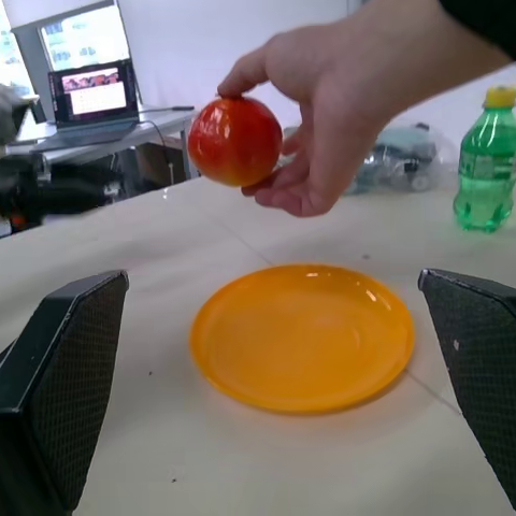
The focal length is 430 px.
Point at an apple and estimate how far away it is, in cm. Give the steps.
Position in the image: (235, 139)
Endpoints: (192, 126), (280, 155)
Apparent span = sqrt((280 - 192)**2 + (155 - 126)**2) = 93 px
Real span ~ 6.0 cm
Depth = focal length * real span / apparent span = 430 * 6.0 / 93 = 27.7 cm
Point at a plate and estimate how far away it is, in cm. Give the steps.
Position in the image: (303, 334)
Endpoints: (190, 339), (415, 339)
Apparent span = 415 - 190 = 225 px
Real span ~ 19.3 cm
Depth = focal length * real span / apparent span = 430 * 19.3 / 225 = 36.9 cm
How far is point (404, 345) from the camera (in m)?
0.345
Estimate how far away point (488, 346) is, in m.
0.077
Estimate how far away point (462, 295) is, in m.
0.086
